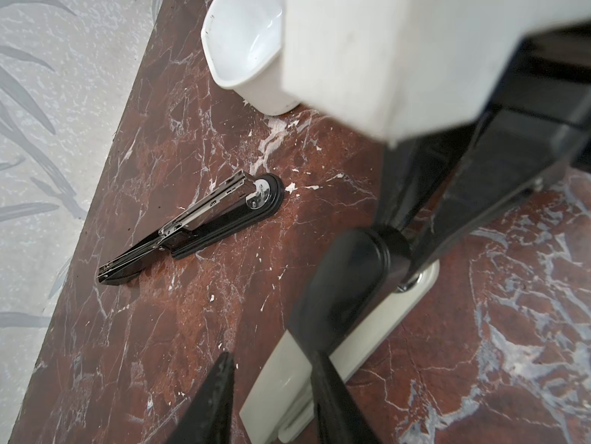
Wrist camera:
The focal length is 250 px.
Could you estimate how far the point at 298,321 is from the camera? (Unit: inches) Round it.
5
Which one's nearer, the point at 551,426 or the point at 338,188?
point at 551,426
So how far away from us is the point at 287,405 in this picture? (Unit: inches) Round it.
5
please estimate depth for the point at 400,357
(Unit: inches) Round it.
6
